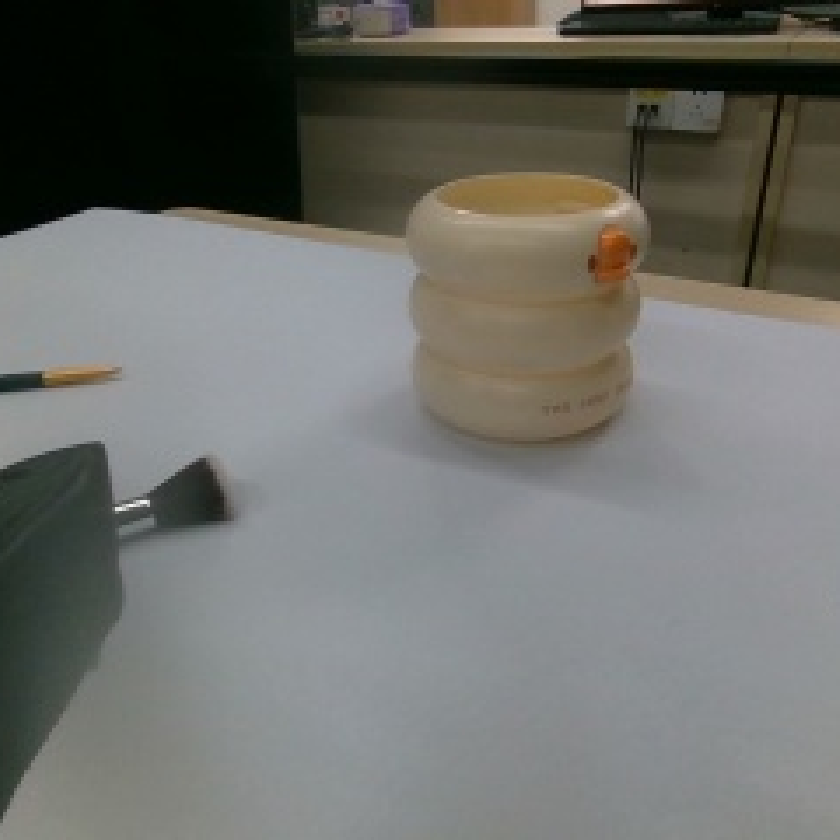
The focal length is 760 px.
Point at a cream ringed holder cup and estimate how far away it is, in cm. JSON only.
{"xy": [526, 239], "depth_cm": 28.7}
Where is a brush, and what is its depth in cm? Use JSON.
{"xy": [187, 502], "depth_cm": 28.8}
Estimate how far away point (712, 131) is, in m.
1.415
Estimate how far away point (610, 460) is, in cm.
32.0
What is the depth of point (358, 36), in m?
1.894
